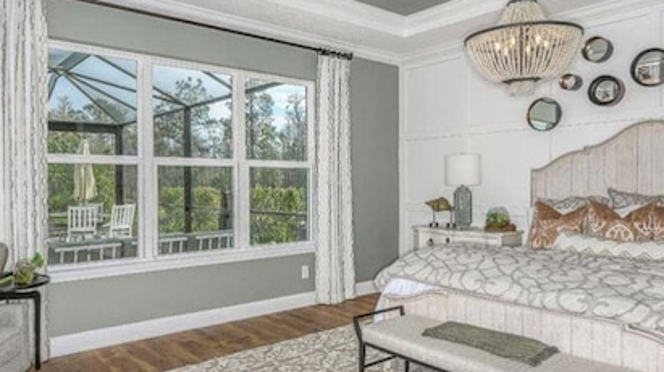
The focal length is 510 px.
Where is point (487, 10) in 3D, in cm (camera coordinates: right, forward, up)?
(141, 483, 160)

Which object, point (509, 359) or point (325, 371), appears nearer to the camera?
point (509, 359)

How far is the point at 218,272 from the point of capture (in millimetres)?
4737

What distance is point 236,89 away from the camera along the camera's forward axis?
4973 mm

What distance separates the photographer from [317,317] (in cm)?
493

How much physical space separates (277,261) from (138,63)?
2301mm

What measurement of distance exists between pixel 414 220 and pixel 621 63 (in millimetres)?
2669

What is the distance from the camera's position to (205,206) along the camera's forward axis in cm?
478

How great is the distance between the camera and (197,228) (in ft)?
15.5

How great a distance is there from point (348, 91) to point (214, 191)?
6.27 feet

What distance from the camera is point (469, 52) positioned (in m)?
3.15

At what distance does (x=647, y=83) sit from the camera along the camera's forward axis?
445 cm

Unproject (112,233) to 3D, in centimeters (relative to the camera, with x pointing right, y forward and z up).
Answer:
(-184, 415, -40)

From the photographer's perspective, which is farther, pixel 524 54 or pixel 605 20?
pixel 605 20

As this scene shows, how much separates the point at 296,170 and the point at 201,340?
2128 millimetres

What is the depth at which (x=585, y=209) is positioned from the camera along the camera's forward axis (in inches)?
161

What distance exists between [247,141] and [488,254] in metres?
2.64

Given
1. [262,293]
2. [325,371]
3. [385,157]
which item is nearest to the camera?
[325,371]

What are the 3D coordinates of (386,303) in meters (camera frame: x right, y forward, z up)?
(0.39, 3.65, -0.84)

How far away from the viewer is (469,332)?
2.84 m

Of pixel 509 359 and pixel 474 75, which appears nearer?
pixel 509 359

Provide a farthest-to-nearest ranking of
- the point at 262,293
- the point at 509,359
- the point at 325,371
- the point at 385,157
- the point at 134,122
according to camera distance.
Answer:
1. the point at 385,157
2. the point at 262,293
3. the point at 134,122
4. the point at 325,371
5. the point at 509,359

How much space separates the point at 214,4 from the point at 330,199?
225 centimetres
